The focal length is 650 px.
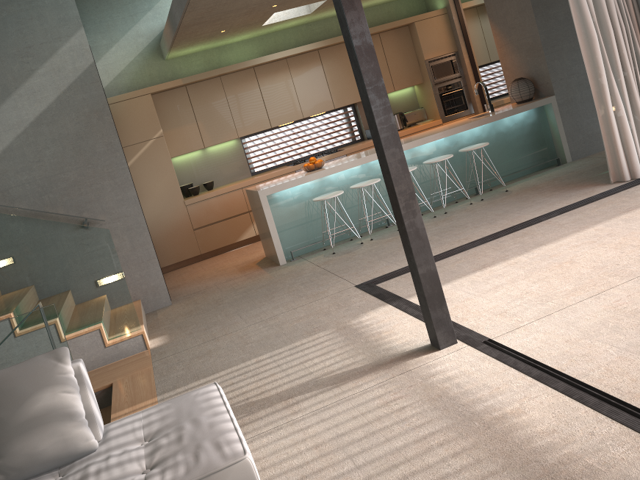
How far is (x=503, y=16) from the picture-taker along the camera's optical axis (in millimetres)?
8759

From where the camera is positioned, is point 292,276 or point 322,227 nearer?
point 292,276

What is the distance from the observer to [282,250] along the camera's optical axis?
24.7 feet

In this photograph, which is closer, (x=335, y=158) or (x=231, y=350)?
(x=231, y=350)

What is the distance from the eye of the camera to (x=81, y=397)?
10.4ft

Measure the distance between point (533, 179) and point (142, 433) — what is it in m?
6.33

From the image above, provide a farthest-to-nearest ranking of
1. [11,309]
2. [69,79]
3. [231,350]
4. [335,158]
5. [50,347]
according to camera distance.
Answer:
[335,158]
[69,79]
[11,309]
[231,350]
[50,347]

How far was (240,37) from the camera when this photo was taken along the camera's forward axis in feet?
30.6

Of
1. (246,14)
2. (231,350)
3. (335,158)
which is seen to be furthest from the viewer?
(335,158)

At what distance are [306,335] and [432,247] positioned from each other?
1962mm

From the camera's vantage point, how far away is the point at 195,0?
6.09m

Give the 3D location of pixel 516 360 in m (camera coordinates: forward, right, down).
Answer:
(3.60, 1.05, 0.64)

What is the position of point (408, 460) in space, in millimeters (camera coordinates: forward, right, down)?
(2989, 390, 963)

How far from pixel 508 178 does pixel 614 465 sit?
20.7 ft

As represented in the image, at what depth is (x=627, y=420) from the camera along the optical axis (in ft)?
9.20

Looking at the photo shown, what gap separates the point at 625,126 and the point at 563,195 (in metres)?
0.93

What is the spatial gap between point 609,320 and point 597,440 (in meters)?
1.23

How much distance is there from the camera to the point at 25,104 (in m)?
6.57

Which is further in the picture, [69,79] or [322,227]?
[322,227]

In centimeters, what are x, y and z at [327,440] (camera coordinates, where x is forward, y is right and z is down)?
(336, 3, 99)

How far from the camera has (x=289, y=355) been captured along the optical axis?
4668 millimetres

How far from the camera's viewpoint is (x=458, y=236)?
6501mm

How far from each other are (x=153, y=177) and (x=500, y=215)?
4778mm
